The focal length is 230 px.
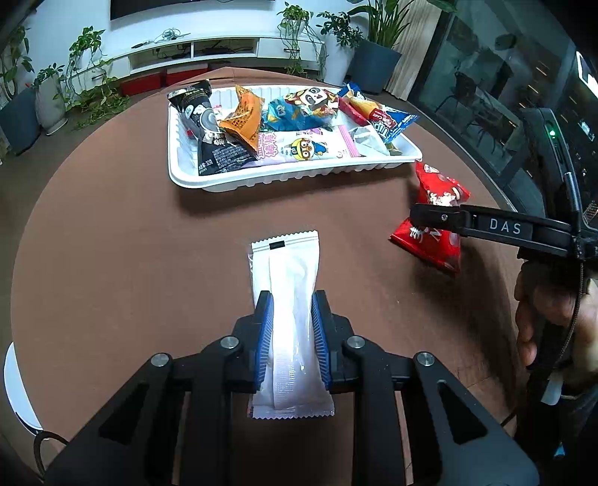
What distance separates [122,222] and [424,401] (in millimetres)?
203

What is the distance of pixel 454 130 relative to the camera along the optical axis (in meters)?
1.794

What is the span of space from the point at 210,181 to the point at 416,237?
6.60 inches

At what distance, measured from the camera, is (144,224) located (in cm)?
14.7

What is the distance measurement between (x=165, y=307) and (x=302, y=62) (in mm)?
2024

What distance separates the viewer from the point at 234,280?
140 millimetres

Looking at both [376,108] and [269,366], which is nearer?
[269,366]

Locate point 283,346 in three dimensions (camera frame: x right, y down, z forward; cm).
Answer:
(-0.4, 5.2, 10.7)

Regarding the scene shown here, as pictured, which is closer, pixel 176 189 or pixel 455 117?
pixel 176 189

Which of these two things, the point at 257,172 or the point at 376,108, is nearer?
the point at 257,172

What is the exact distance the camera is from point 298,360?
103 millimetres

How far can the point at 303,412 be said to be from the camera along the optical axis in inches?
3.57

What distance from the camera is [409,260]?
17.5 centimetres

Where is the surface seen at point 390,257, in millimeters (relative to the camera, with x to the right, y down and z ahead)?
(79, 12, 173)

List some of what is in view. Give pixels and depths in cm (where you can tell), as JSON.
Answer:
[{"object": "long white snack packet", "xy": [289, 295], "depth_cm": 12.2}, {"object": "white tray", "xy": [194, 180], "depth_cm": 14.1}, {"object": "red bag", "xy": [443, 246], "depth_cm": 17.0}, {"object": "low white TV shelf", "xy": [209, 45]}]

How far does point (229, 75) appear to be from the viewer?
0.324 m

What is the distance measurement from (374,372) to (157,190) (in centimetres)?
19.4

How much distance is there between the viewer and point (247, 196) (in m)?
0.181
